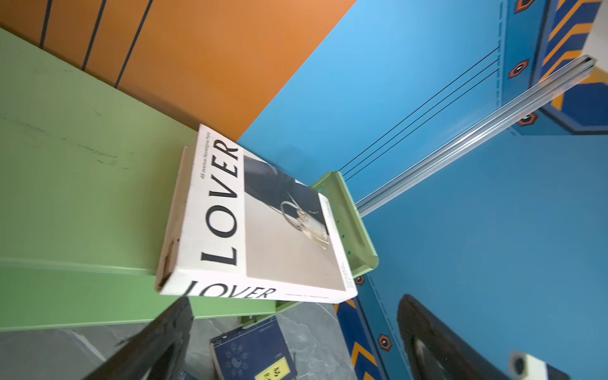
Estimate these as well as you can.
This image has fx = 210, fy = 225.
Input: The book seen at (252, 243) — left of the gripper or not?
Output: Yes
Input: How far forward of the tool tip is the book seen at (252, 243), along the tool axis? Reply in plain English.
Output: 0.110 m or so.
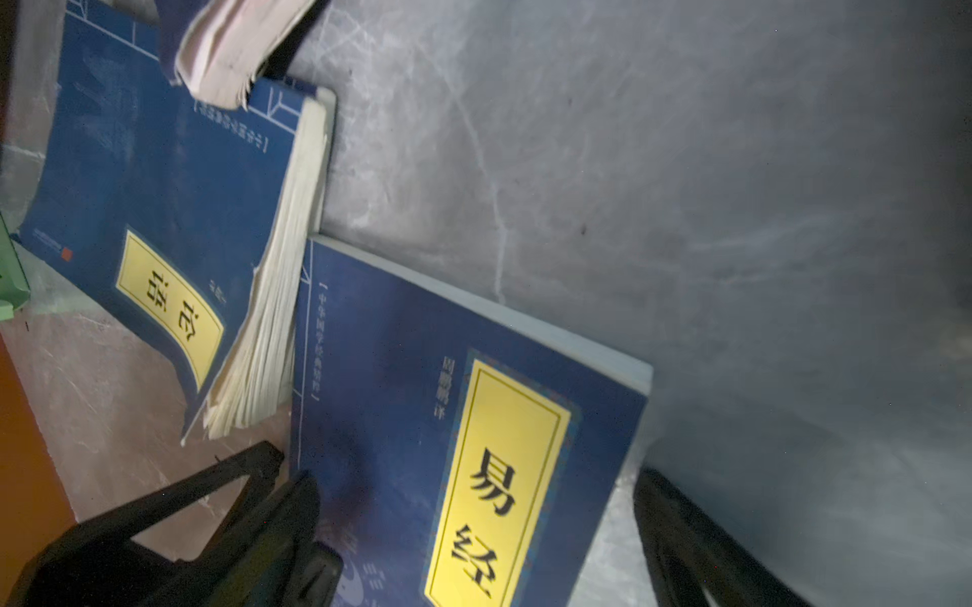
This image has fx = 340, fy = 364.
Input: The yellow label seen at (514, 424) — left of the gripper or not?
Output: No
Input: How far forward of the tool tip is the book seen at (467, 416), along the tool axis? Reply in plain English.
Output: 0.017 m or so.
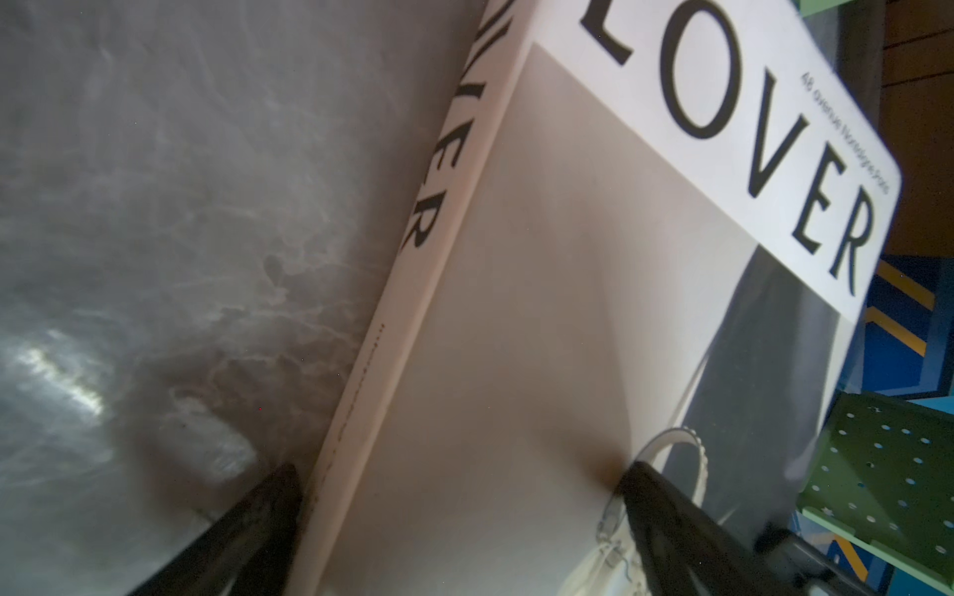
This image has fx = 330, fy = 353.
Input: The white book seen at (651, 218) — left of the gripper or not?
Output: No
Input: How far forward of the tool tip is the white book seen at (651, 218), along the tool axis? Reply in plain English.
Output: 0.021 m or so.
